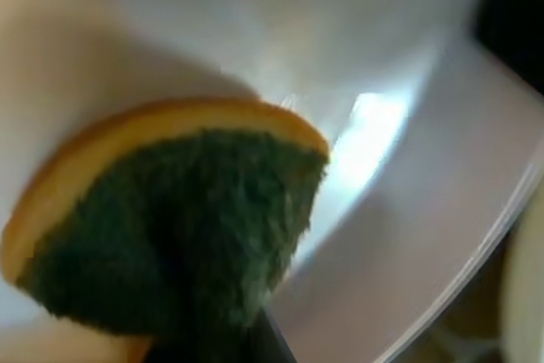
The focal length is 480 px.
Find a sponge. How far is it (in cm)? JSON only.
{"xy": [157, 226], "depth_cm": 8.7}
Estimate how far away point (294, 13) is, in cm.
9.4
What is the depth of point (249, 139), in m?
0.090
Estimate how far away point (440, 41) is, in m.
0.109
